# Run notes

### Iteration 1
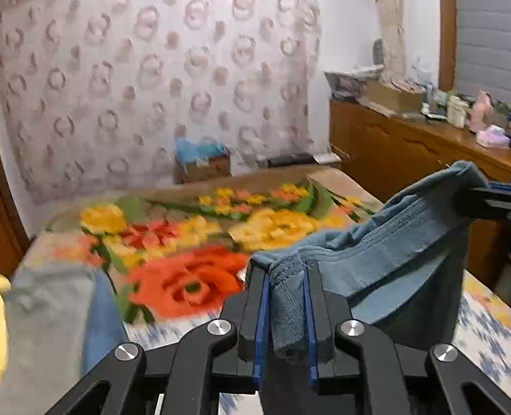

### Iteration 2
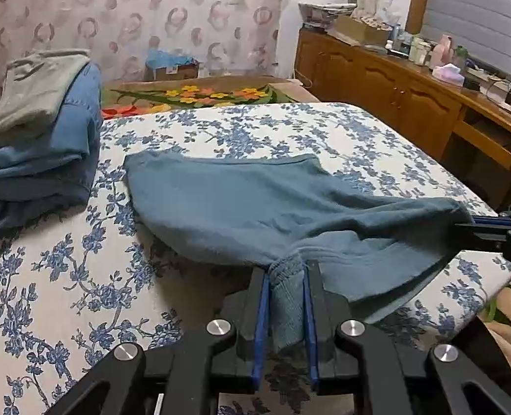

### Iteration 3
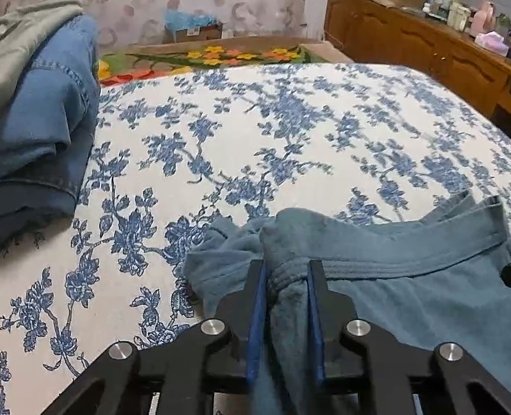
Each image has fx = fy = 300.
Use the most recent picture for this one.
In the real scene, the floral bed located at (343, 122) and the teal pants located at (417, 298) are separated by 0.2 meters, point to point.
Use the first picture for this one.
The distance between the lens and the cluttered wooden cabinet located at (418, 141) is 1.5 meters.
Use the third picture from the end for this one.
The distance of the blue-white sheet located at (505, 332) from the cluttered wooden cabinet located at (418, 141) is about 1.4 meters.
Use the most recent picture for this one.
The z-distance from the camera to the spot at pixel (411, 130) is 0.3 meters.
